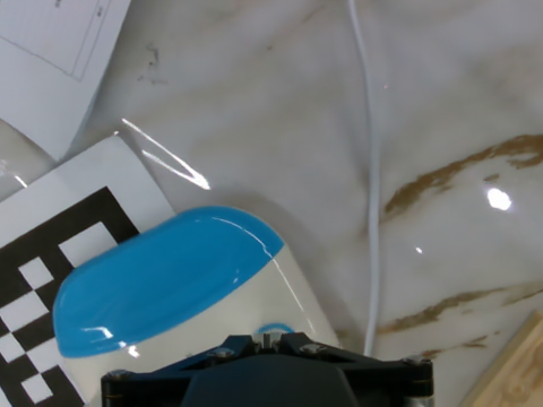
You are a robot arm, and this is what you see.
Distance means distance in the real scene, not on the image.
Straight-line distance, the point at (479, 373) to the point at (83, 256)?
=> I'd say 25.4 cm.
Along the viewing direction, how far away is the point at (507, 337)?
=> I'd say 29.9 cm.
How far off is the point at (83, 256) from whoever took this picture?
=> It's roughly 32.4 cm from the lens.
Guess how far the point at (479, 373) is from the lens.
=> 30.6 cm.
